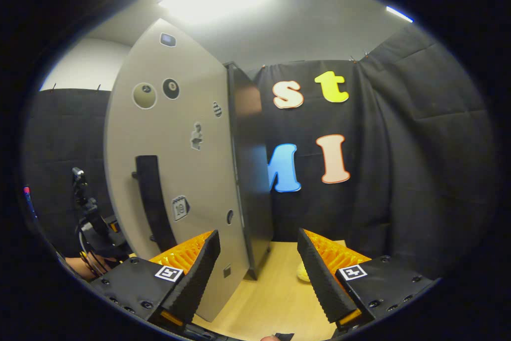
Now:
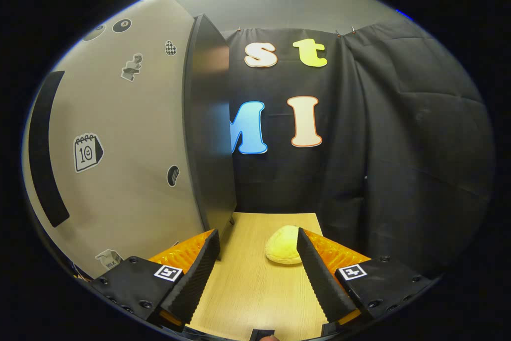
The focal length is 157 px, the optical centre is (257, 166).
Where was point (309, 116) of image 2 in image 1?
[336, 153]
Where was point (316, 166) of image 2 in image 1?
[345, 199]
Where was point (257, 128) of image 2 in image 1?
[291, 168]
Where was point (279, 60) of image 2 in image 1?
[305, 99]
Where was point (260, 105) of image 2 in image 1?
[293, 147]
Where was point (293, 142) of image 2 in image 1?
[324, 179]
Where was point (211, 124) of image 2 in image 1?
[254, 171]
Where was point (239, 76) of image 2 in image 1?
[271, 118]
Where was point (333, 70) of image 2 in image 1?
[355, 103]
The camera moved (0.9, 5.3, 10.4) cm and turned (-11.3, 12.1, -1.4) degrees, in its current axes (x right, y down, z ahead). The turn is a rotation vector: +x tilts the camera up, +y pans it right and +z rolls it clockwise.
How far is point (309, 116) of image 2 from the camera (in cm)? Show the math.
In image 1: (336, 153)
Lens distortion: too large to triangulate
Depth by eye ~ 73.6 cm
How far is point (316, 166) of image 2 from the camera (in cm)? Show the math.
In image 1: (345, 199)
Lens distortion: too large to triangulate
Depth by eye ~ 77.5 cm
